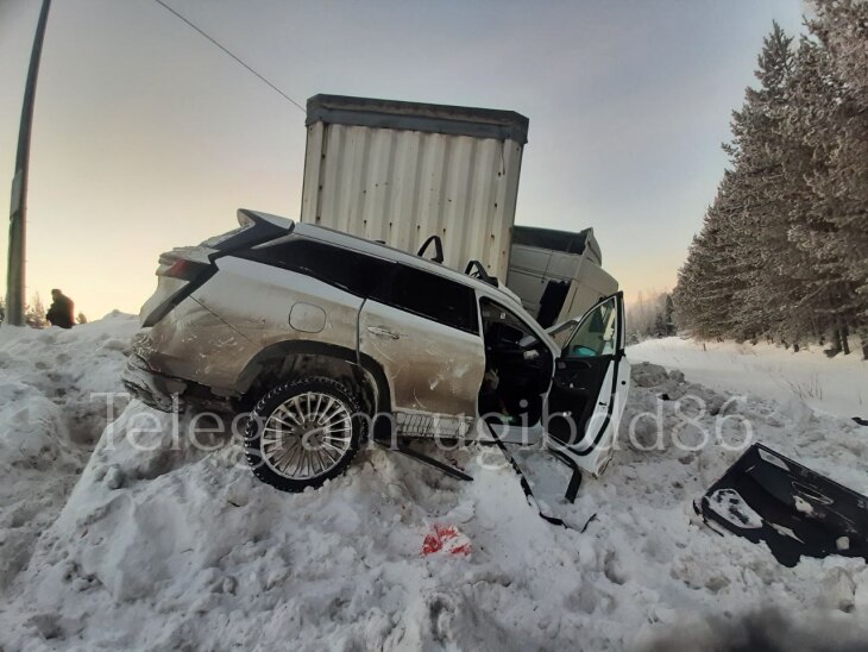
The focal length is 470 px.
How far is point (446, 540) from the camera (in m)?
2.95
